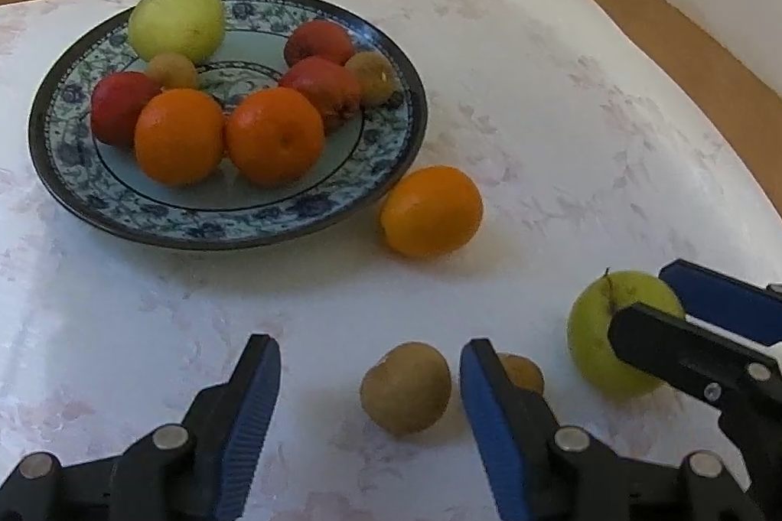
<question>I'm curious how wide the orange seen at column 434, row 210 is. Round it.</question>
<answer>4 centimeters.</answer>
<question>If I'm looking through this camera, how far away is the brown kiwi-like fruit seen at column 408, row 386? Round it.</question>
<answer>12 centimeters.</answer>
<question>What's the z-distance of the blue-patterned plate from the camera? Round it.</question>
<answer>16 centimeters.</answer>
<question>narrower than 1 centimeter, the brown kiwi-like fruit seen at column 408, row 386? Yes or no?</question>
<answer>No.</answer>
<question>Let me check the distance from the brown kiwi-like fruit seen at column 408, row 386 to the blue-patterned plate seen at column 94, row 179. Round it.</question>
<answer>14 centimeters.</answer>
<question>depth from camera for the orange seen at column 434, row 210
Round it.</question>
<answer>16 centimeters.</answer>
